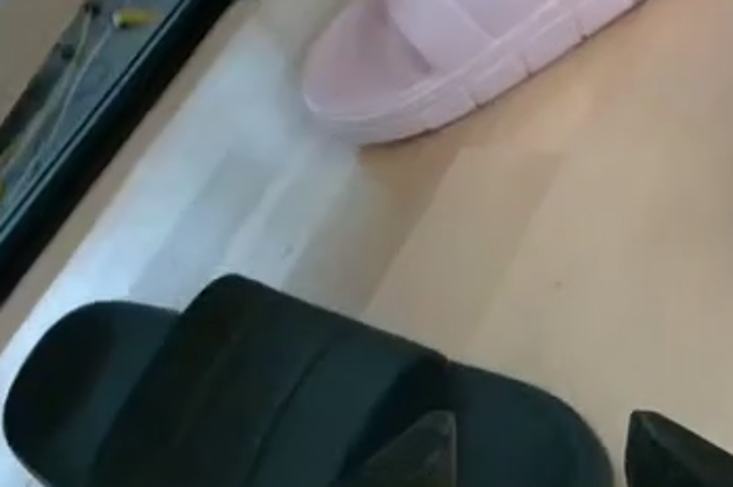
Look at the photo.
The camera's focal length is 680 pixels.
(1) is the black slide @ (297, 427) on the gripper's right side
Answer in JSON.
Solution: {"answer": false}
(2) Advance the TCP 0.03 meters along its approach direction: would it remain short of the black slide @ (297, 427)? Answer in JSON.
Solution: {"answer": true}
